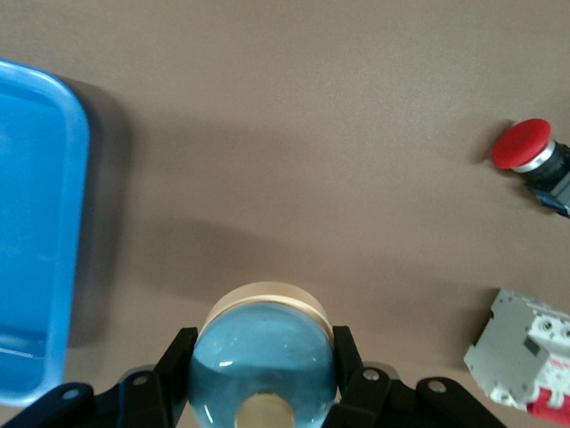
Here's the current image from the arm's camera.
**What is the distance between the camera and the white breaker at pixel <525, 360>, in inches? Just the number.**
9.3

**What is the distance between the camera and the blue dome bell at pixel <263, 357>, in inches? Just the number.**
4.7

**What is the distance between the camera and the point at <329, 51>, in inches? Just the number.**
9.2

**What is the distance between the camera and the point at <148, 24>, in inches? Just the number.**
9.1

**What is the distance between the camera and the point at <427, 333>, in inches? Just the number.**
11.4

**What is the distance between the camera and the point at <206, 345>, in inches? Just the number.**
4.9

